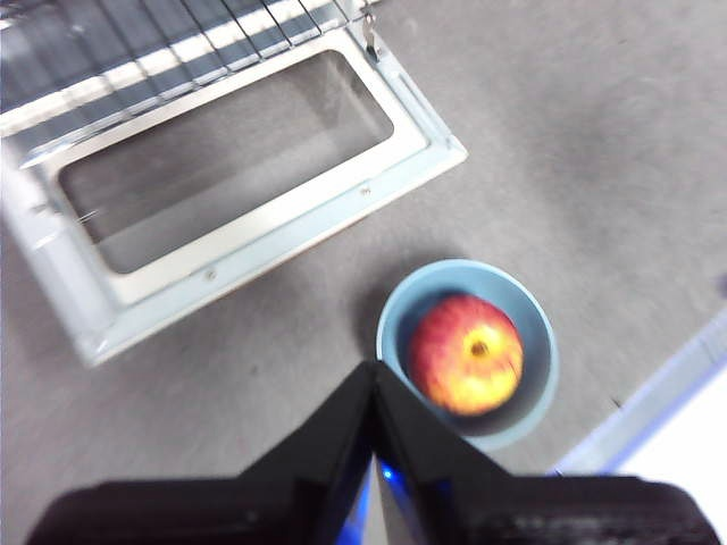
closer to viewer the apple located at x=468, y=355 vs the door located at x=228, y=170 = the apple
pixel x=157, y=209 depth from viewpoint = 15.1 in
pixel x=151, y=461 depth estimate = 13.1 in
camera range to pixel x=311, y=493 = 2.6 in
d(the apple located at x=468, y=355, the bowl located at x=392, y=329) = 2.1 in
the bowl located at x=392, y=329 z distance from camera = 13.6 in
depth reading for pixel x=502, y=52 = 18.6 in
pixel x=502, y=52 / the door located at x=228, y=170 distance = 10.6 in
